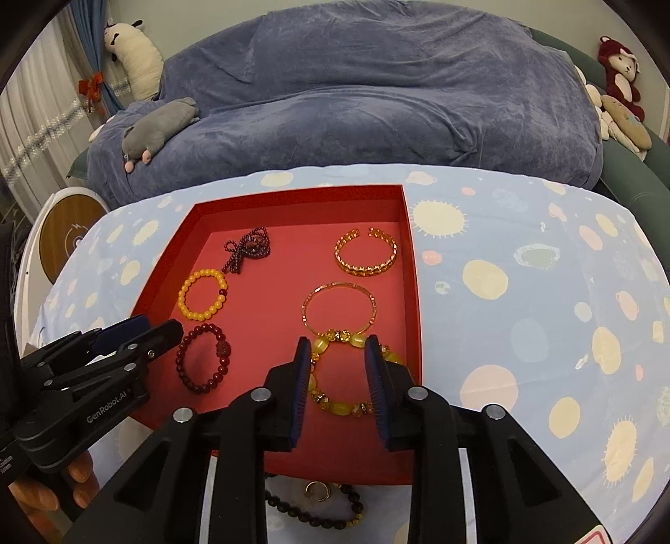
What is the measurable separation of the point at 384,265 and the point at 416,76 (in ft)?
3.31

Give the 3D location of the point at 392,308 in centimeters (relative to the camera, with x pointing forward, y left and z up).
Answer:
(20.7, -4.5, -2.2)

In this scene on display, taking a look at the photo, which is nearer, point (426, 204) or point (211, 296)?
point (211, 296)

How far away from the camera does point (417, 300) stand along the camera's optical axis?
155 millimetres

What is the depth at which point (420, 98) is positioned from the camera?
668 mm

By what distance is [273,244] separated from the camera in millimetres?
273

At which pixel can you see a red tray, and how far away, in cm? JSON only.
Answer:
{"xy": [293, 197], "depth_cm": 25.6}

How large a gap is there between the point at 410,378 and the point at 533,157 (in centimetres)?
90.2

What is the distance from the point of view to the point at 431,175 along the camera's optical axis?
322 mm

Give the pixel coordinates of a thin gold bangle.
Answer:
(339, 287)

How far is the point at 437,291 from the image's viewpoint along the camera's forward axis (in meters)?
0.21

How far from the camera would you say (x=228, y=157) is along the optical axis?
73.7 cm

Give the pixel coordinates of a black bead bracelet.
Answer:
(293, 509)

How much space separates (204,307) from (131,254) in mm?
228

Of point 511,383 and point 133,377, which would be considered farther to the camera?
point 511,383

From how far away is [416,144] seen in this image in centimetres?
66.0

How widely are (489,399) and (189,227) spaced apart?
33.7 centimetres

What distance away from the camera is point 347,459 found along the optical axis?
14.2 cm

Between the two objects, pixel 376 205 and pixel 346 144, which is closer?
pixel 376 205

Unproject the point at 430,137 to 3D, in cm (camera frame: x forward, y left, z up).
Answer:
(64.0, -27.5, 42.4)

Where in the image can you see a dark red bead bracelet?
(197, 387)

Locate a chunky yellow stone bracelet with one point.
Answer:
(339,408)

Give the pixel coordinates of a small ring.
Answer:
(314, 490)
